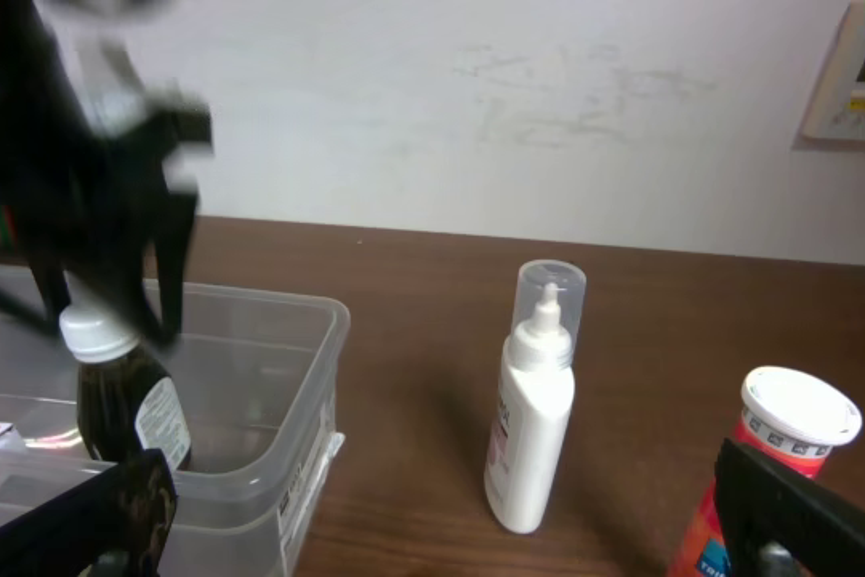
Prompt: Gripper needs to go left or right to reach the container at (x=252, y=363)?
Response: left

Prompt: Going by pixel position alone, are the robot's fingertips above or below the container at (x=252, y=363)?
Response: below

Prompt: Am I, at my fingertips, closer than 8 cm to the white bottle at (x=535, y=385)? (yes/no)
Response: no

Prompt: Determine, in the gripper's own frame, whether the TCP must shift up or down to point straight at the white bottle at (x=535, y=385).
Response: down

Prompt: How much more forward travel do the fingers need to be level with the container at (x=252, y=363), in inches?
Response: around 7.5 in

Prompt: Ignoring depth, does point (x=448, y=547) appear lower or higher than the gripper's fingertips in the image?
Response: lower

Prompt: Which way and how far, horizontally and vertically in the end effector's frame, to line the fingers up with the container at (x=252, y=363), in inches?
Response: 4.1 in left / 3.9 in down

